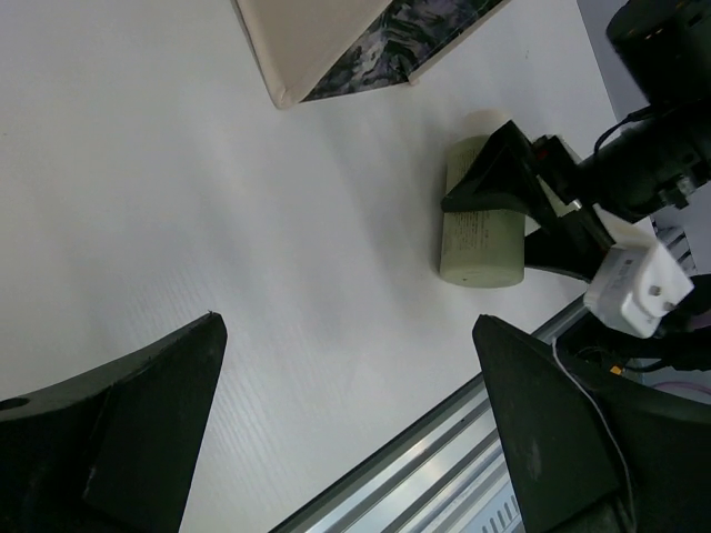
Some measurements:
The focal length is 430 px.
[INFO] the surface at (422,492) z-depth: 34.7 cm
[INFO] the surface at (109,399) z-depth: 7.9 cm
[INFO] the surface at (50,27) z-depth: 25.5 cm
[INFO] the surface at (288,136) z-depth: 33.0 cm
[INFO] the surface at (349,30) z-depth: 26.3 cm
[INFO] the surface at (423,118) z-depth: 41.1 cm
